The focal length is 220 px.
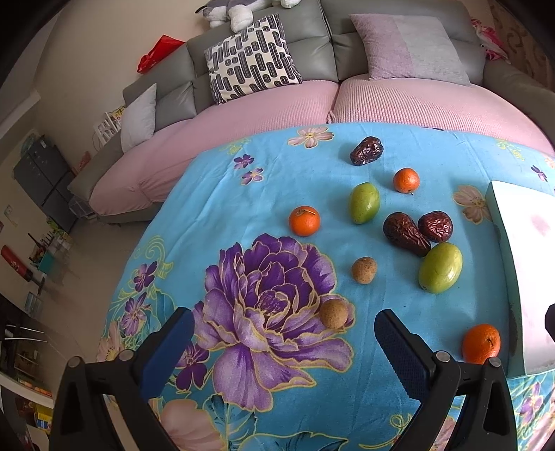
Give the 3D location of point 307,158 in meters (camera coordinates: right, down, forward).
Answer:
(0.049, -0.111, 0.345)

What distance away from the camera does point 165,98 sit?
1.06 meters

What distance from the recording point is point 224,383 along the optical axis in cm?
16.1

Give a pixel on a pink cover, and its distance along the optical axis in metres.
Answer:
[384, 99], 0.440 metres

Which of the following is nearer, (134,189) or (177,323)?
(177,323)

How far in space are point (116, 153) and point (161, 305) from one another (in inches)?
61.90

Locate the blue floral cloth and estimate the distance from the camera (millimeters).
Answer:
(244, 195), 331 millimeters

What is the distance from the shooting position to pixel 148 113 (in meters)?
1.06

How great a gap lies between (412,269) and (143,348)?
0.718ft

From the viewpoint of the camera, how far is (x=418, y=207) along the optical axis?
0.730ft

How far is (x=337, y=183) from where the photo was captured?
0.946 feet

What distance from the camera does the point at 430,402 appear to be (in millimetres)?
36

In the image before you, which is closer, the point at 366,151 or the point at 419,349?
the point at 419,349

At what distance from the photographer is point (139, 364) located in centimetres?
5.5

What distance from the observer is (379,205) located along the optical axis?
22.7cm

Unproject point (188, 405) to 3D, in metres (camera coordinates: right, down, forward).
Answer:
(-0.094, 0.179, 0.149)

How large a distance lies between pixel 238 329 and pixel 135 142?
1.44m

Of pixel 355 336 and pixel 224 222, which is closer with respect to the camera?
pixel 355 336

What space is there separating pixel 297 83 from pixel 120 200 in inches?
39.80
